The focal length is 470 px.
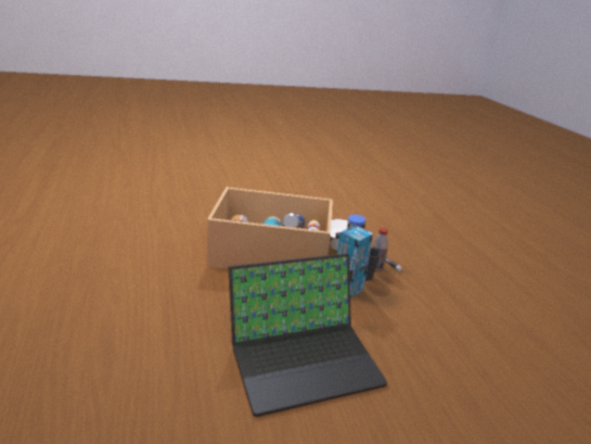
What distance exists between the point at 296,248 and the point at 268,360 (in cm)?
41.3

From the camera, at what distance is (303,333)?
1.269 m

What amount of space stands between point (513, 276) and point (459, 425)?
76.5cm

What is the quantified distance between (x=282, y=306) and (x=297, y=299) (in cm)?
4.5

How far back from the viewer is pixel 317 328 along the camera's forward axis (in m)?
1.281

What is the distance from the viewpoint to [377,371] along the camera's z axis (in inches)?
45.77

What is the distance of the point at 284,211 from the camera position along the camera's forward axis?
1713mm

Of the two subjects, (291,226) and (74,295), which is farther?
(291,226)

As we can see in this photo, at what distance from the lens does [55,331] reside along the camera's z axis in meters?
1.231

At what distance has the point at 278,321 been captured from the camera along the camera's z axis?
4.076 feet

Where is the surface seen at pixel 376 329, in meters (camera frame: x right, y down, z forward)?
(0.231, 0.302, 1.325)

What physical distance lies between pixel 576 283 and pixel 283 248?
1.056 meters

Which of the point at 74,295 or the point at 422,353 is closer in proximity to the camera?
the point at 422,353

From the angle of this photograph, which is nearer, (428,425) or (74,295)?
(428,425)

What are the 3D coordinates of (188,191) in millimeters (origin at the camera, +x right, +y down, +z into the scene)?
(-455, -130, 2052)

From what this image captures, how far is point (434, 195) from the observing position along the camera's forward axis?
7.388ft

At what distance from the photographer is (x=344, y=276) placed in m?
1.292
